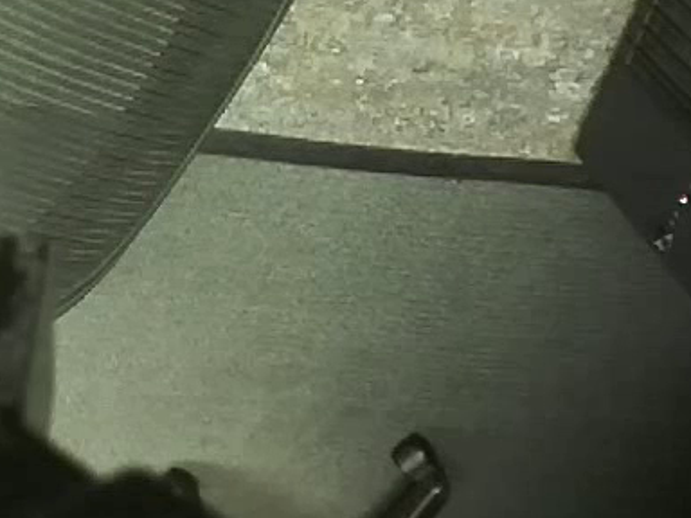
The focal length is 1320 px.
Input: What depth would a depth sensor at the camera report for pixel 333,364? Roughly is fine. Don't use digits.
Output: six feet
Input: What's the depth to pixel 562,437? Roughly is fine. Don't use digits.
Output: seven feet
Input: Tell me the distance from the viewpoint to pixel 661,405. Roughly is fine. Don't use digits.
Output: seven feet
